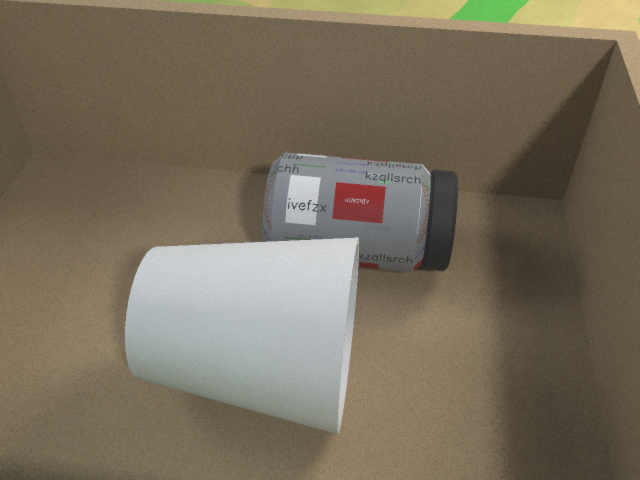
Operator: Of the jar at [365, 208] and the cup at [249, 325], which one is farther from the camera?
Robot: the jar
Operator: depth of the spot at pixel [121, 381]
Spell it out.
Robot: thirty-five centimetres
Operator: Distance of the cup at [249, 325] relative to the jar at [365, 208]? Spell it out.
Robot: eleven centimetres
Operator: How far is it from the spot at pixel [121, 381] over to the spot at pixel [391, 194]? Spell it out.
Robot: seventeen centimetres
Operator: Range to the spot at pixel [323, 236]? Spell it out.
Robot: thirty-seven centimetres
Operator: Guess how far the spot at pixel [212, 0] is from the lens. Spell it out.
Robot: sixty-seven centimetres
